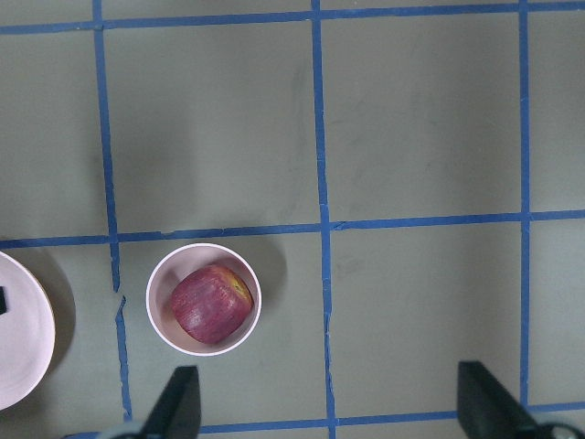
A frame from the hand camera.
forward distance from fingertips along the gripper's pointing direction to the apple: 287 millimetres
left or right from the fingertips to the apple: left
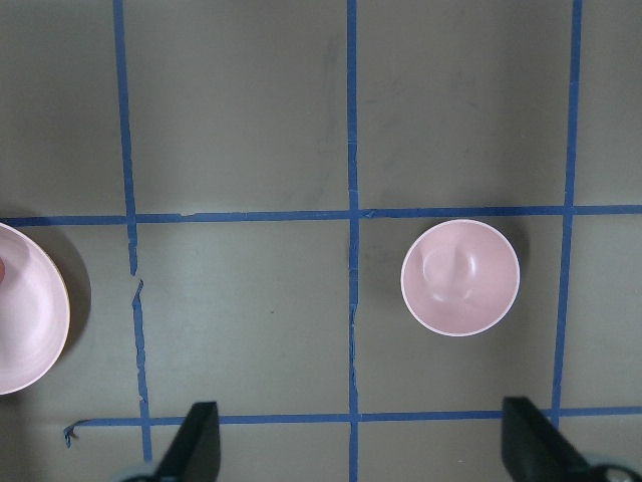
forward distance from fingertips along the gripper's pointing direction to the small deep pink bowl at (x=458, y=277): 362 millimetres
left or right from the fingertips to the small deep pink bowl: right
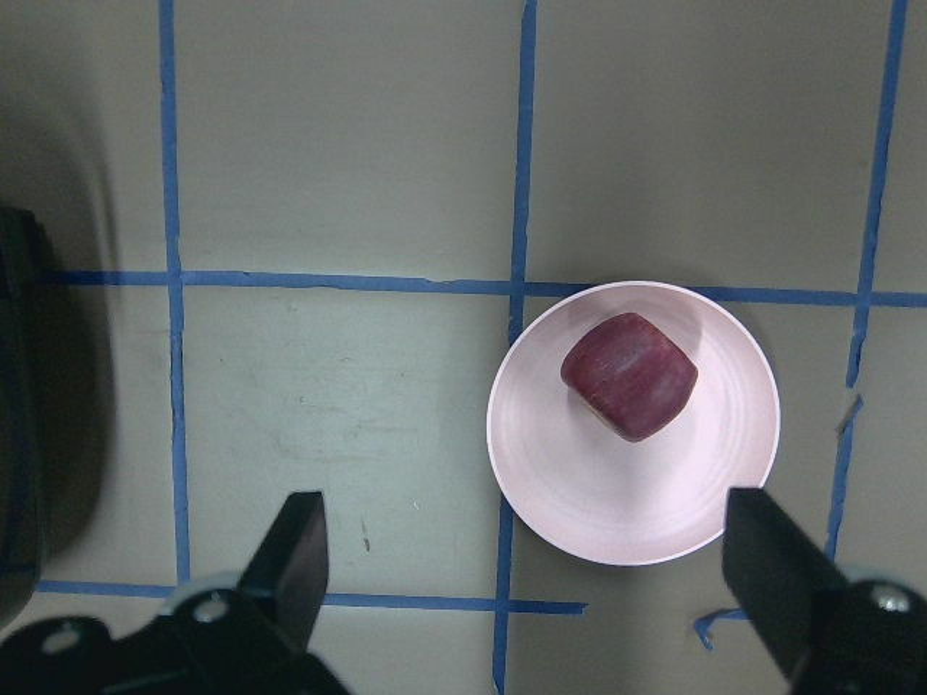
forward distance from fingertips along the gripper's pointing direction to the dark red apple: 248 millimetres
left or right from the fingertips to the wide pale pink plate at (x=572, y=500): right
